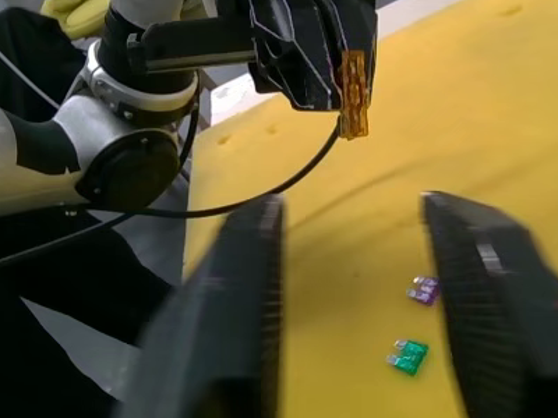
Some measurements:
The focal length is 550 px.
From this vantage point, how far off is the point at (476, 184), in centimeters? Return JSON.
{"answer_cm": 35.8}
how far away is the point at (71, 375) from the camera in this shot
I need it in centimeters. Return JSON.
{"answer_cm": 86.4}
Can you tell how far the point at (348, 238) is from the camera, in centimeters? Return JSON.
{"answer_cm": 37.6}
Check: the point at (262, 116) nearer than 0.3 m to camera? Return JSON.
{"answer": false}
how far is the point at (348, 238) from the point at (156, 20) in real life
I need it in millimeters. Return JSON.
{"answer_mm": 186}
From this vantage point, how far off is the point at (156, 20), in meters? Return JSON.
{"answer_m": 0.296}
